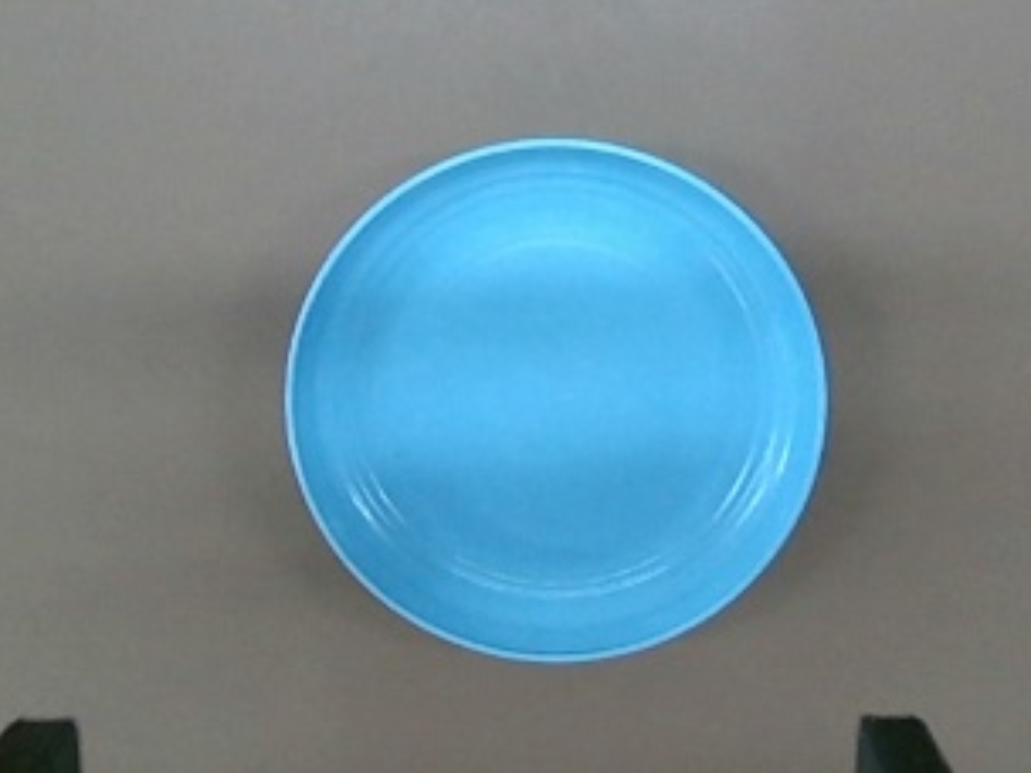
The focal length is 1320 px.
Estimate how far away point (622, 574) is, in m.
0.509
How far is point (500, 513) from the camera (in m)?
0.509
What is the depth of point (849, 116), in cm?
48.9
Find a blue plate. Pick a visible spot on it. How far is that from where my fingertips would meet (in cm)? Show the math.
Where the fingertips would meet: pixel (474, 745), depth ≈ 16.4 cm
Blue plate: pixel (557, 361), depth ≈ 50.1 cm
Forward = object depth - fingertip depth = 50.1 - 16.4 = 33.7 cm
Right of the fingertips ≈ 1.1 cm
Down from the fingertips ≈ -1.9 cm
Total distance = sqrt(forward^2 + right^2 + down^2) = sqrt(33.7^2 + 1.1^2 + (-1.9)^2) = 33.8 cm
